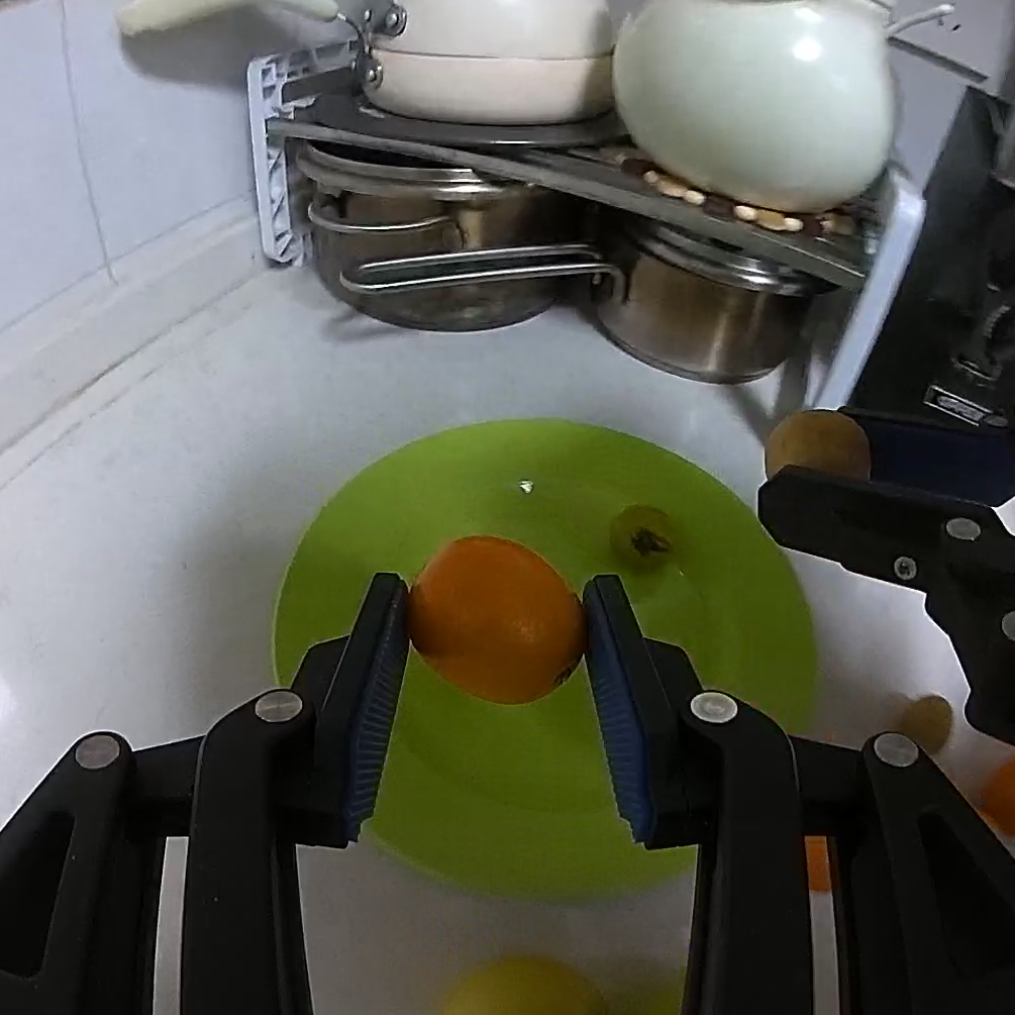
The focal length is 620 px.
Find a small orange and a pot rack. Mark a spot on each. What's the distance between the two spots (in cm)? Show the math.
Small orange: pixel (493, 615), depth ≈ 10.6 cm
Pot rack: pixel (291, 87), depth ≈ 36.0 cm
Offset across the image ≈ 30.1 cm
Depth offset = 36.0 - 10.6 = 25.4 cm
Total distance = sqrt(offset across the image^2 + depth offset^2) = sqrt(30.1^2 + 25.4^2) = 39.4 cm
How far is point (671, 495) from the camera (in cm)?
28.9
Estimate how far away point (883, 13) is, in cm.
20.1
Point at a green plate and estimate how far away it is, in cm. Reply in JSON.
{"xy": [493, 798], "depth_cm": 18.9}
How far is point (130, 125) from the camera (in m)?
0.304
